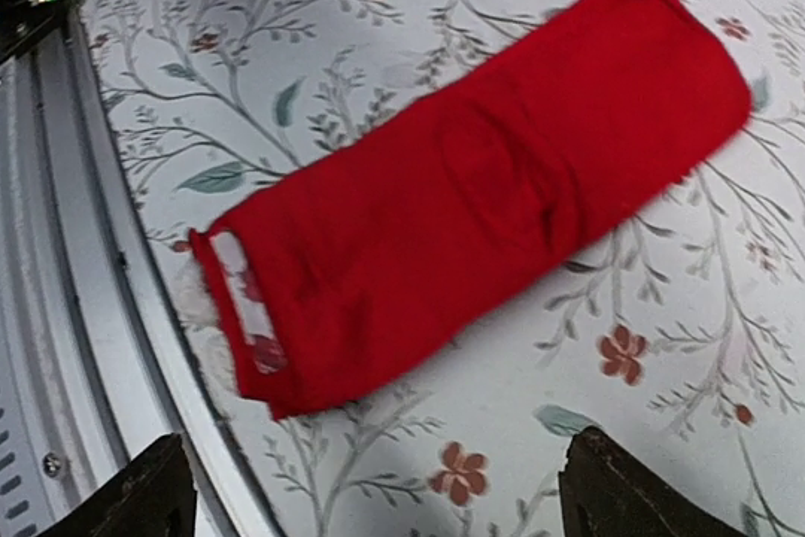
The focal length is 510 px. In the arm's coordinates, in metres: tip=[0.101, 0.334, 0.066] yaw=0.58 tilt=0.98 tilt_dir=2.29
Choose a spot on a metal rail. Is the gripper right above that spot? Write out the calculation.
Metal rail: at (57, 325)
Where the gripper would land: (418, 464)
Error right in the image: about -0.156 m
Error up in the image: about 0.050 m
Image right, in the arm's axes = (cos(yaw), sin(yaw)) = (cos(0.58), sin(0.58)) = (0.836, 0.548)
Image up, in the arm's axes = (-sin(yaw), cos(yaw)) = (-0.548, 0.836)
Move = error right * image right + error up * image up = -0.156 * (0.836, 0.548) + 0.050 * (-0.548, 0.836) = (-0.158, -0.044) m
Goal = tip + move = (0.101, 0.334) + (-0.158, -0.044) = (-0.057, 0.290) m
Length of the move = sqrt((-0.158)^2 + (-0.044)^2) = 0.164 m
Lined up (within 0.02 m)? 0.164 >= 0.02, so no
